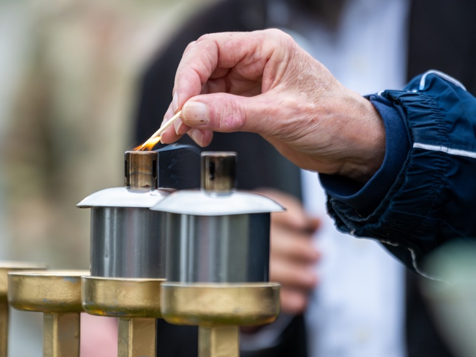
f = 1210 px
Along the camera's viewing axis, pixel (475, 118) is 94.5 centimeters out.
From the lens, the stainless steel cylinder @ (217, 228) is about 65.6 centimeters away.
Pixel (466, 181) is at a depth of 93.3 centimeters.
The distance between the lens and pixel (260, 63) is 89.7 centimeters.
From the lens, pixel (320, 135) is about 89.7 centimeters away.
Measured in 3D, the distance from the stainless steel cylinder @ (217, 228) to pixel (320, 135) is 26.2 centimeters.
